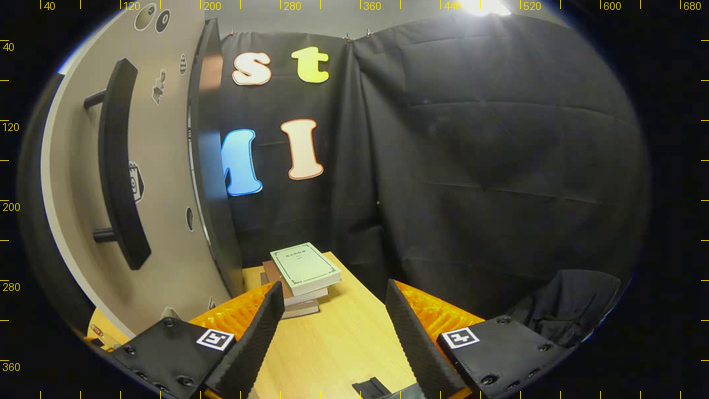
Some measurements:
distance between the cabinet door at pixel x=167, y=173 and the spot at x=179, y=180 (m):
0.046
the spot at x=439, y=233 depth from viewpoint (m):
0.839
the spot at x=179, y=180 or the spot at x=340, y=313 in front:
spot at x=179, y=180
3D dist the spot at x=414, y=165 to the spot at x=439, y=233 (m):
0.343
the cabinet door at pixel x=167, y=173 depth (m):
0.202
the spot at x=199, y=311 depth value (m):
0.200
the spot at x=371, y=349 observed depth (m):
0.409
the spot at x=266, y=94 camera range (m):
0.773
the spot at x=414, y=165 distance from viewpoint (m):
0.866
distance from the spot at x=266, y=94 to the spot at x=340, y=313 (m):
1.007
